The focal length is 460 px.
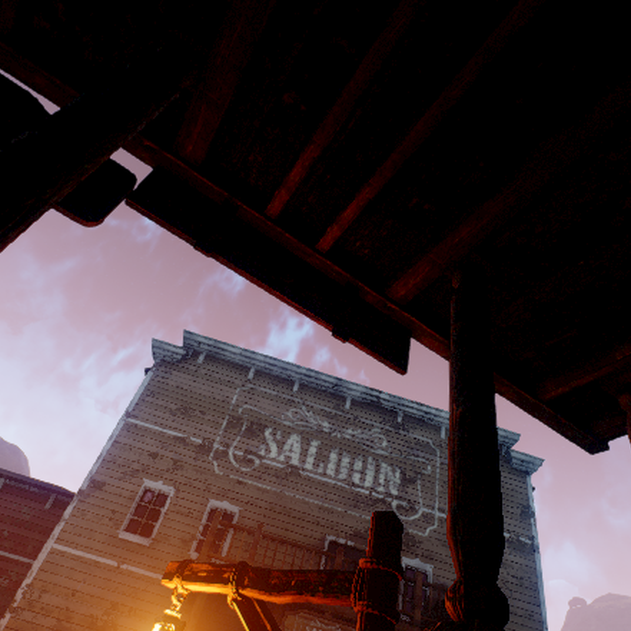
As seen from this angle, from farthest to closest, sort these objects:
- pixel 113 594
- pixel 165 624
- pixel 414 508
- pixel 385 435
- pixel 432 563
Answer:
pixel 385 435, pixel 414 508, pixel 432 563, pixel 113 594, pixel 165 624

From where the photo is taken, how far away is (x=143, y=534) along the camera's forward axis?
41.5ft

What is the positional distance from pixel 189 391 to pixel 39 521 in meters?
6.26

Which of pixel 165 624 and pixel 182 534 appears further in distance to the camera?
pixel 182 534

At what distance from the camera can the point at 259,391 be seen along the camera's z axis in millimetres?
16240

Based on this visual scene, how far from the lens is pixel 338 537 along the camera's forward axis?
13.2m

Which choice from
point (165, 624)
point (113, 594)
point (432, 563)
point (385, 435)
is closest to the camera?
point (165, 624)

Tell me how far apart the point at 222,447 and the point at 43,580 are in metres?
5.65

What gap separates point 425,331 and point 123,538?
12146 mm

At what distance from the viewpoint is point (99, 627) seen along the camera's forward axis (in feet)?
34.7

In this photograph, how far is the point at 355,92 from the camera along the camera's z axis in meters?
2.32

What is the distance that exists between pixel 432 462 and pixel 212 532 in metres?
8.77

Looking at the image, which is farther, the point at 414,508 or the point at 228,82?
the point at 414,508

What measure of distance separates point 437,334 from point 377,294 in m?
0.54

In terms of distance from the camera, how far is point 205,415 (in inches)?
595

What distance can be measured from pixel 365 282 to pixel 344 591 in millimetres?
1858

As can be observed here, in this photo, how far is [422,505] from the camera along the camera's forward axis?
47.7ft

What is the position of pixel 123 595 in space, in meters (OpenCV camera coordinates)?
(-4.85, 7.13, 11.14)

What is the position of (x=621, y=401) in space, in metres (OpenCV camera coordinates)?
(2.21, 0.63, 3.25)

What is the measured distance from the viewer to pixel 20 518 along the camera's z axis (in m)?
14.4

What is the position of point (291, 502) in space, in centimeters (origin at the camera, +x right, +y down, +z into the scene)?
(-74, 578, 1367)

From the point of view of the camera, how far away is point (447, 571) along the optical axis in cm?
1324

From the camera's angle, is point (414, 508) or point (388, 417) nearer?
point (414, 508)
